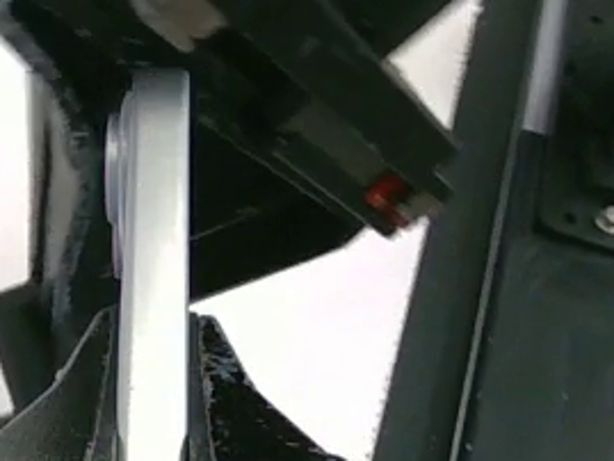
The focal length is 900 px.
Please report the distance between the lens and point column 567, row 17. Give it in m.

0.541 metres.

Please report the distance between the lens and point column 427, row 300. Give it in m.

0.443 metres.

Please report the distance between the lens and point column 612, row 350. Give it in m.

0.445 metres.

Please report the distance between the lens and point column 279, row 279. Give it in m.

0.427 metres.

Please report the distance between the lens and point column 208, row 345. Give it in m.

0.128 metres.

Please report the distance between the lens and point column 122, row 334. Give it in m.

0.103 metres.

